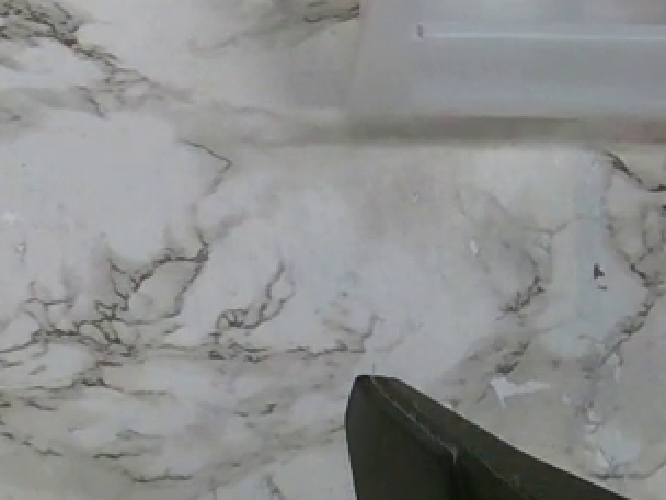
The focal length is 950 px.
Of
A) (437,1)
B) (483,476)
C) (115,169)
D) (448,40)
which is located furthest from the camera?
(437,1)

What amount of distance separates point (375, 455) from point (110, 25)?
19.3cm

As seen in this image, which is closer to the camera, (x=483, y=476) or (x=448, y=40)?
(x=483, y=476)

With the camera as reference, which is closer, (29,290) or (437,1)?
(29,290)

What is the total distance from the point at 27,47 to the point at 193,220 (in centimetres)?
7.4

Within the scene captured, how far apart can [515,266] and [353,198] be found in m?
0.054

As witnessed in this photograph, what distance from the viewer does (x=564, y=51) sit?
0.889 feet

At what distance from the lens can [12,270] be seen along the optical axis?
10.81 inches

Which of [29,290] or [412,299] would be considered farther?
[412,299]

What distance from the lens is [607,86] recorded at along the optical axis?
283mm

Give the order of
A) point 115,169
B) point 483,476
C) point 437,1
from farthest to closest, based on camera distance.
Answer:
1. point 437,1
2. point 115,169
3. point 483,476

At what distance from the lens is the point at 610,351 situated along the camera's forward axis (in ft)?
1.030

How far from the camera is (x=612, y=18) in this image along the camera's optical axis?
0.320 m

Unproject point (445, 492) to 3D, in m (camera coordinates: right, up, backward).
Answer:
(0.012, -0.028, -0.112)

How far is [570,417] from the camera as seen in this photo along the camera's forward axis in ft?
1.015

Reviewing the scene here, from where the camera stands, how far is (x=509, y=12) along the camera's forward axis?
31.3 centimetres

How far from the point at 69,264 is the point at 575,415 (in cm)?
16.1

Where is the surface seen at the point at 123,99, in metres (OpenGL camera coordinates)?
(-0.064, 0.046, -0.286)

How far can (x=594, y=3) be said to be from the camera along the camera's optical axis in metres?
0.319

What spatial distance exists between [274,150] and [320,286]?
0.044 m

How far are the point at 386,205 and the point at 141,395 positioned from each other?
0.095 m

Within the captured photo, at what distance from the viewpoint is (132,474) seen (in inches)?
10.96

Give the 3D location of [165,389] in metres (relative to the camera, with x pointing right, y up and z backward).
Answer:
(-0.051, -0.042, -0.282)
